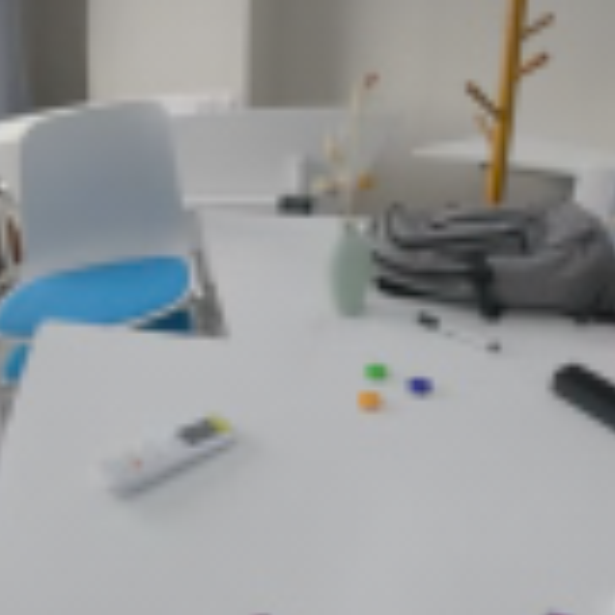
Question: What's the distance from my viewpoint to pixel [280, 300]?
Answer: 1040 millimeters

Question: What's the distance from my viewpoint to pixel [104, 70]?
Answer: 2828 millimeters

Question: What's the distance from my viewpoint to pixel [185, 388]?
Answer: 788 millimeters

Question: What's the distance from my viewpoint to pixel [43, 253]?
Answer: 1360 millimeters

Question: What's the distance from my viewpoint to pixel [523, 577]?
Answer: 474 millimeters

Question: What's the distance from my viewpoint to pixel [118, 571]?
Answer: 500 millimeters

